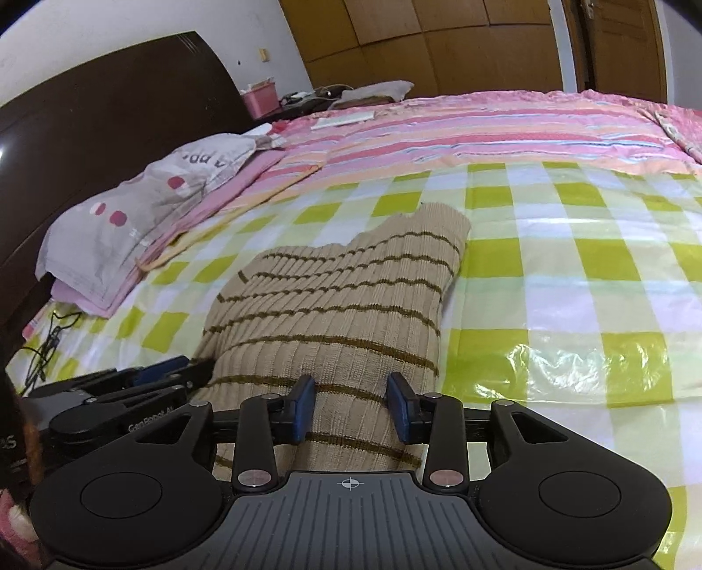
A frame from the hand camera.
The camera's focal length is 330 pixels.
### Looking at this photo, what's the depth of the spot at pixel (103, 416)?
About 12.5 centimeters

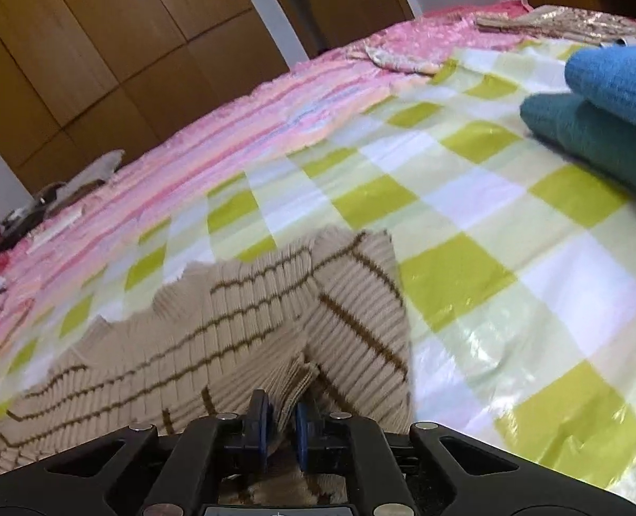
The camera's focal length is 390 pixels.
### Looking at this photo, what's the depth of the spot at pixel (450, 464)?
About 6.6 centimeters

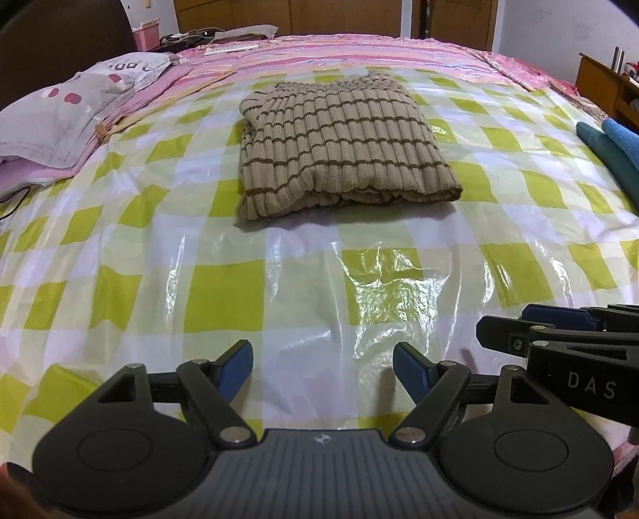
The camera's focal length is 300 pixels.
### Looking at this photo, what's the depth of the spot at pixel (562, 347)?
About 8.1 centimeters

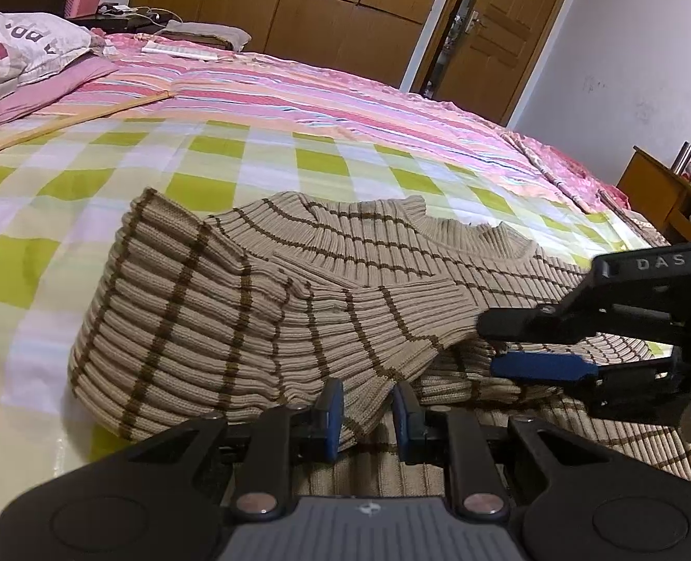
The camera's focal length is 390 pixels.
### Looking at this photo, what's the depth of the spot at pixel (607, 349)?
About 27.8 centimeters

